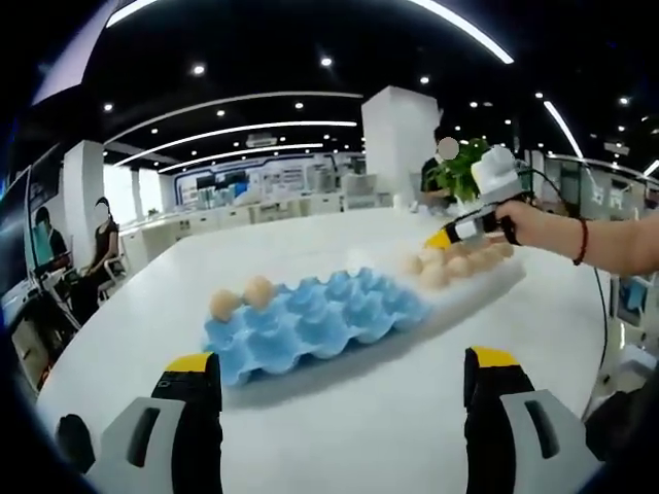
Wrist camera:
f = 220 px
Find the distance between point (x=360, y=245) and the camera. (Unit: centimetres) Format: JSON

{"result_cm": 57.4}

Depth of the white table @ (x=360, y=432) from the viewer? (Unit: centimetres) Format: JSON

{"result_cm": 11.7}

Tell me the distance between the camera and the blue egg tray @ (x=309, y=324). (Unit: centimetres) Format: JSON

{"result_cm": 20.7}

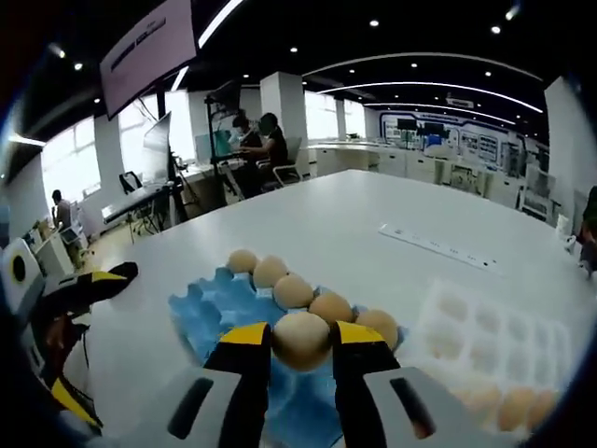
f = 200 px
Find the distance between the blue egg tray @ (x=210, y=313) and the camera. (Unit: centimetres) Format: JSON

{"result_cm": 19.1}

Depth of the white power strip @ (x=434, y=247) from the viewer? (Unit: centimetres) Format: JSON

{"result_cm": 32.0}

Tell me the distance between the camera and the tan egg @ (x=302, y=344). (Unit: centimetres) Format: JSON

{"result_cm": 9.7}

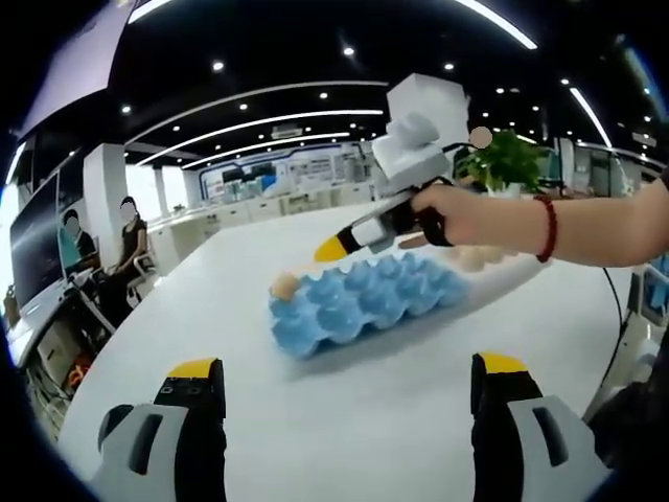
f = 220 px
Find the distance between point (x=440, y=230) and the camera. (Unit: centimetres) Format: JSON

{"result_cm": 23.4}

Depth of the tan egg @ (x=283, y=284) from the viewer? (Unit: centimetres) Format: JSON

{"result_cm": 27.9}

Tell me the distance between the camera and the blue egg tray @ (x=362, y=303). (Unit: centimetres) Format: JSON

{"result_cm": 24.3}

